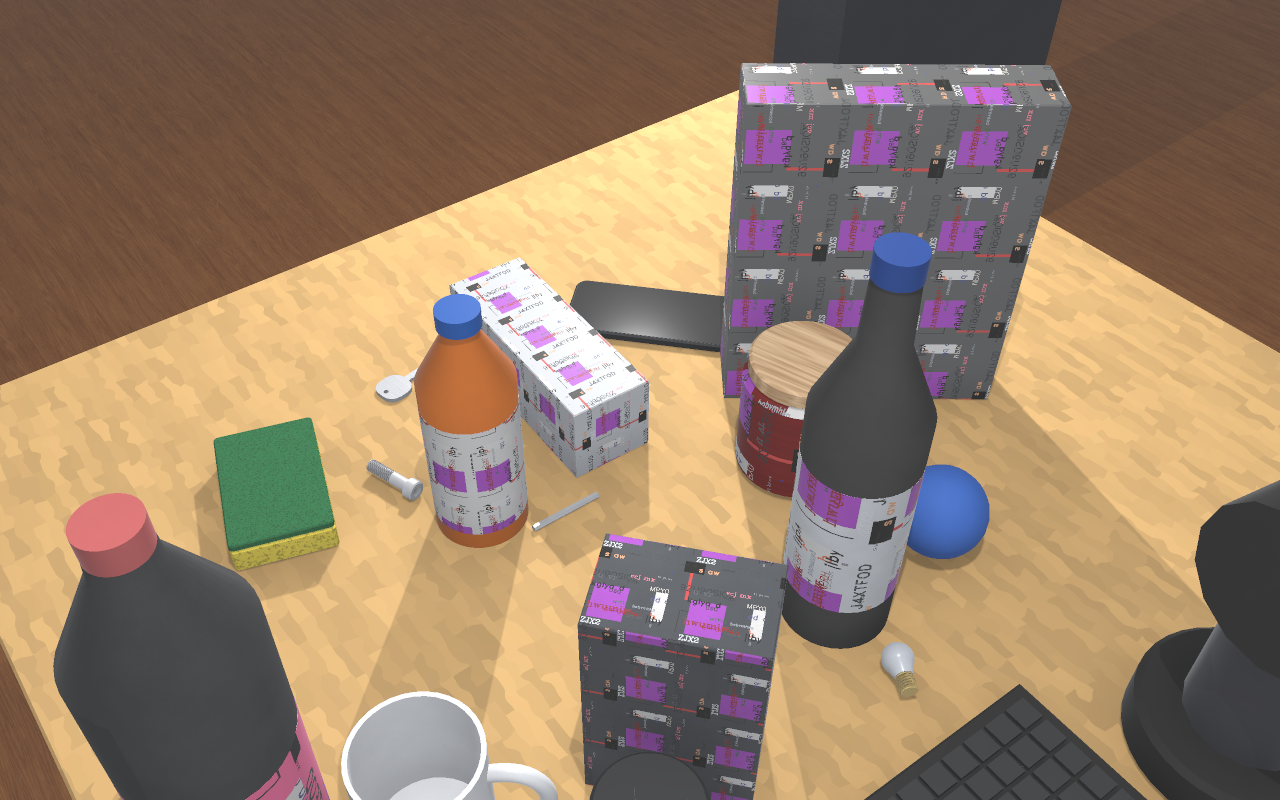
distance from camera to point (1020, 150)?
Close to 81.0 cm.
distance from camera to the phone at (651, 315)?
Close to 103.4 cm.
distance from camera to the sponge at (274, 494)?
Close to 85.4 cm.
